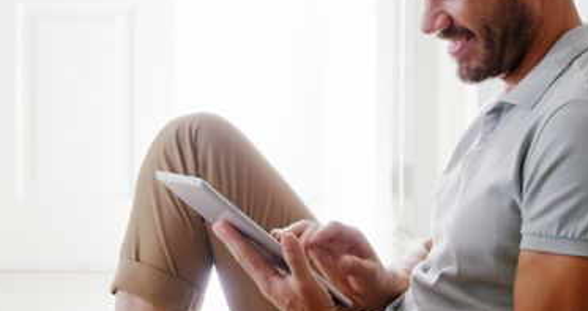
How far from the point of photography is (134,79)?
12.2ft

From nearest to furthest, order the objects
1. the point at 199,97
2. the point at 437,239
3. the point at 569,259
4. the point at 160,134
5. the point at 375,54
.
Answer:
1. the point at 569,259
2. the point at 437,239
3. the point at 160,134
4. the point at 375,54
5. the point at 199,97

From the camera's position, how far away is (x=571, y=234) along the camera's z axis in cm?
109

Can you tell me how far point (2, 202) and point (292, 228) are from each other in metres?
2.39

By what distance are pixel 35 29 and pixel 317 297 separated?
2.59 meters

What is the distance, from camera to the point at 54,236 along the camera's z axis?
3723 millimetres

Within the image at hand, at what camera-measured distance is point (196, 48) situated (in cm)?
467

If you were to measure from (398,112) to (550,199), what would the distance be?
241 centimetres

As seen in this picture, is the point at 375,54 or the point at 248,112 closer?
the point at 375,54

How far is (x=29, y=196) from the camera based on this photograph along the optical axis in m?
3.72

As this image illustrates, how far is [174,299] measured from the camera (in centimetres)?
161

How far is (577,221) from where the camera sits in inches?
42.9

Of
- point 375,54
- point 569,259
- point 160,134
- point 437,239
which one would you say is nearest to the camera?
point 569,259

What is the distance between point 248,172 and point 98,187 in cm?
212

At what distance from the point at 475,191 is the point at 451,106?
2.09m

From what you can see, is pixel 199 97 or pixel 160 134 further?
pixel 199 97

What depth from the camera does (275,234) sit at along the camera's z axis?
149 centimetres

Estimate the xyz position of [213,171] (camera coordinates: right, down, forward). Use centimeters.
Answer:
(-11, 2, 168)

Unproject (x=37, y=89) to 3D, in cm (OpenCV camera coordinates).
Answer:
(-78, -20, 371)

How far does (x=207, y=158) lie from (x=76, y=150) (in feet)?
6.92

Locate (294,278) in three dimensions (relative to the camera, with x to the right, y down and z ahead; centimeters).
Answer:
(0, 13, 130)

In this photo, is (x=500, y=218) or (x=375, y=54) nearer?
(x=500, y=218)

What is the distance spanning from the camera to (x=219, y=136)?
169 cm
